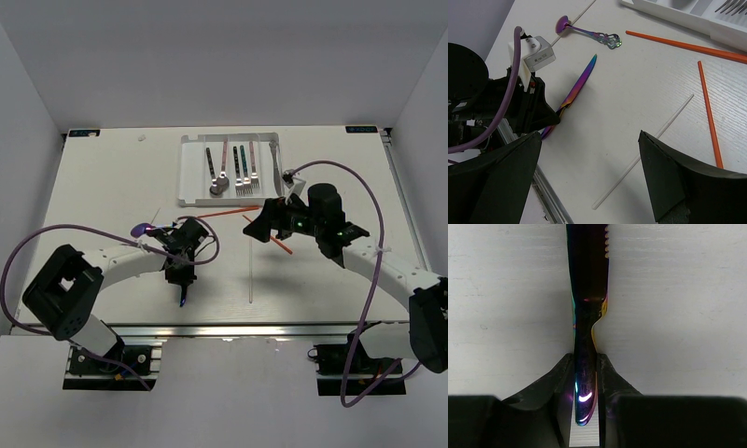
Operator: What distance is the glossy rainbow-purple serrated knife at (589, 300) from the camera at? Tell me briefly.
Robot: The glossy rainbow-purple serrated knife at (589, 300) sits about 4.7 inches away.
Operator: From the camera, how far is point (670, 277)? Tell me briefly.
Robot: The camera is 4.8 inches from point (670, 277).
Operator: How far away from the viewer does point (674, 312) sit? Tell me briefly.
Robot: Maybe 5.3 inches.
